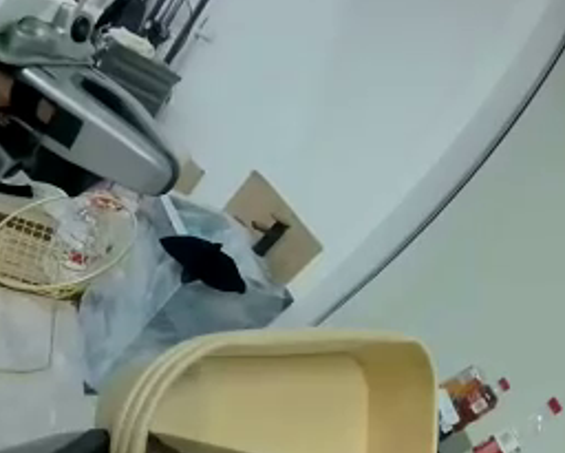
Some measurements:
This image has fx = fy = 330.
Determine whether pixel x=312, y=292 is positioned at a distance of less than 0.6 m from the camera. No.
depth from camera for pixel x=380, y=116 1.4 m.
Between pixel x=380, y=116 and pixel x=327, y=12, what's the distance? 0.8 m.
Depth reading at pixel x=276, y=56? 1.9 m.
